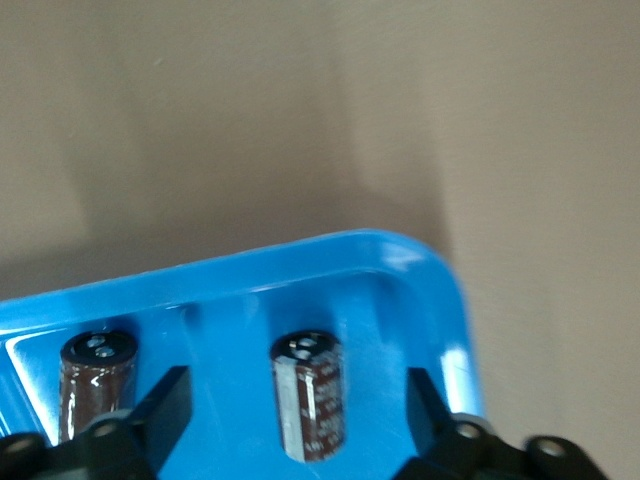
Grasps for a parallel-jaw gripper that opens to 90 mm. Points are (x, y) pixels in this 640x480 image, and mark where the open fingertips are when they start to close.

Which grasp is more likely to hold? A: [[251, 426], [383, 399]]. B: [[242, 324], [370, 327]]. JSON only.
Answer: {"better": "A", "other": "slips"}

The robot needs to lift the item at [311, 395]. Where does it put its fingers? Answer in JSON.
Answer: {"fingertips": [[254, 389], [368, 386]]}

